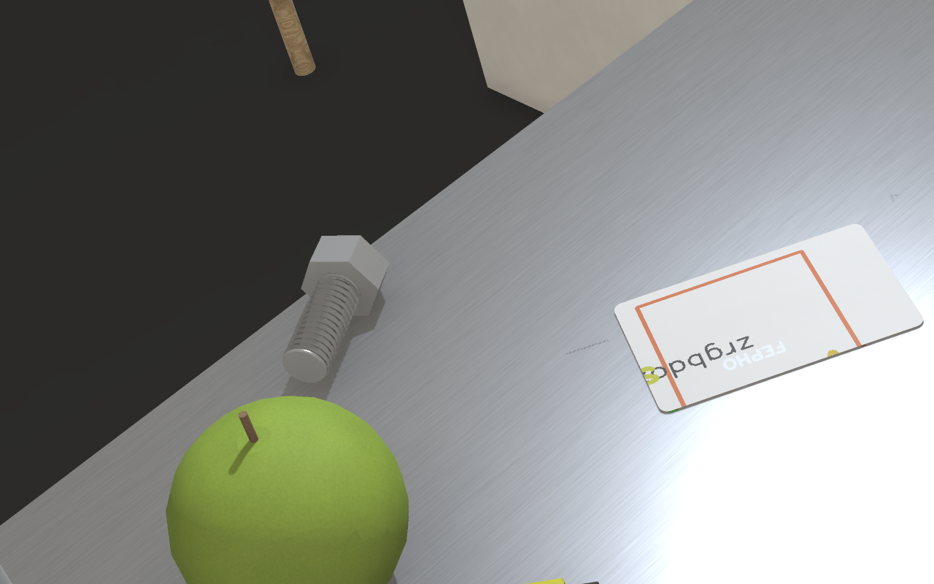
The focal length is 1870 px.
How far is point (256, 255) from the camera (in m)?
2.165
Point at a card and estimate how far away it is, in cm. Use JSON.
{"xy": [765, 317], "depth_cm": 59.2}
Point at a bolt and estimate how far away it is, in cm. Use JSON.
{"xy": [333, 302], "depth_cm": 62.0}
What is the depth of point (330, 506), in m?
0.503
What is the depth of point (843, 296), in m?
0.590
